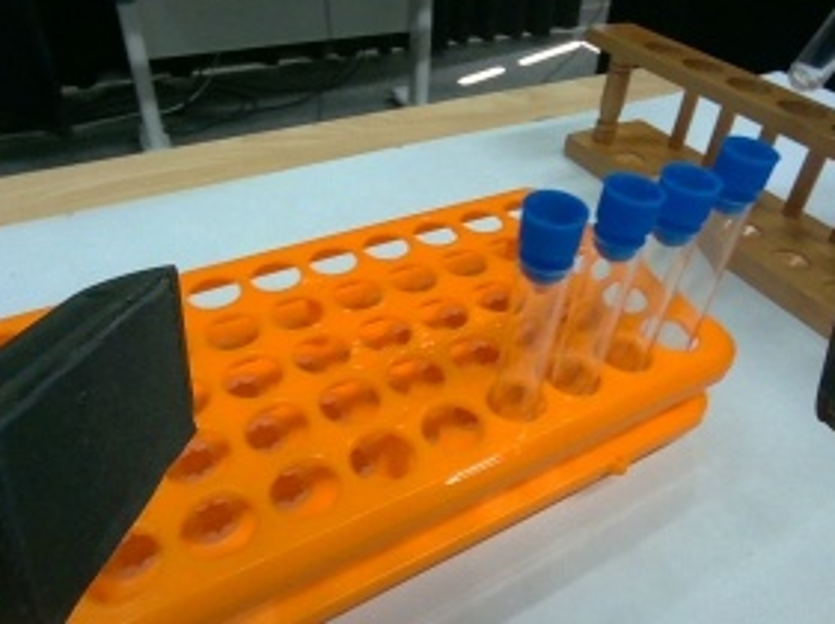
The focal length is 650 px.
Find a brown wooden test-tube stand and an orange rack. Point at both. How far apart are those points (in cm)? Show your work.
Brown wooden test-tube stand: pixel (797, 254), depth ≈ 33.3 cm
Orange rack: pixel (352, 468), depth ≈ 17.5 cm
Offset across the image ≈ 21.8 cm
Depth offset = 33.3 - 17.5 = 15.8 cm
Total distance = sqrt(offset across the image^2 + depth offset^2) = sqrt(21.8^2 + 15.8^2) = 26.9 cm
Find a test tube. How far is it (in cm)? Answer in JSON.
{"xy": [554, 212], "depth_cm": 15.9}
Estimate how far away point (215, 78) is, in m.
2.07
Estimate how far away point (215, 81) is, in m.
2.06
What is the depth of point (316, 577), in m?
0.17
